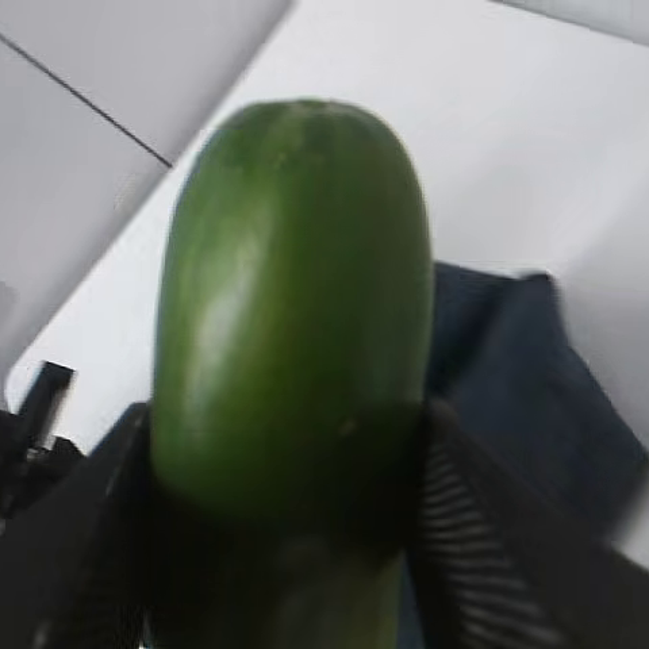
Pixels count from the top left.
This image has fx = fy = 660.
The lateral move that lines the hand up with the cucumber @ x=294, y=311 is 0.1 centimetres to the right.
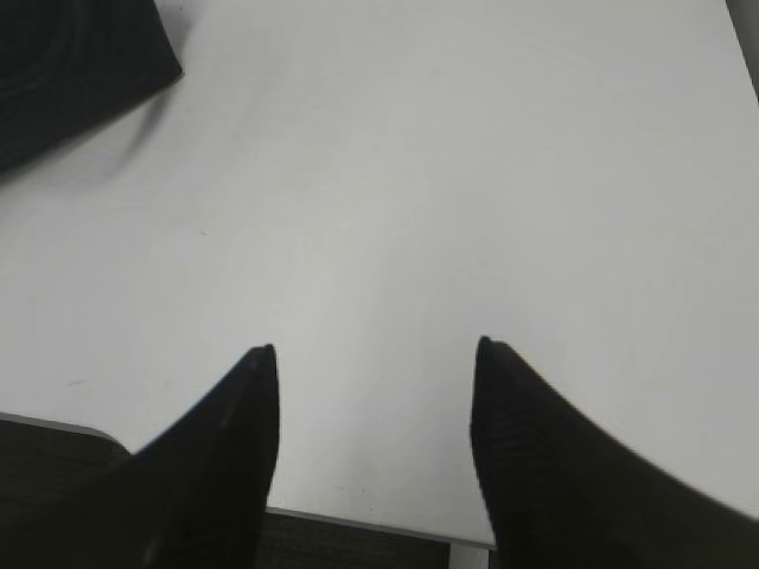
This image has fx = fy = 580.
The lateral move that lines the hand up with the bag @ x=72, y=64 is 20.1 centimetres to the left.
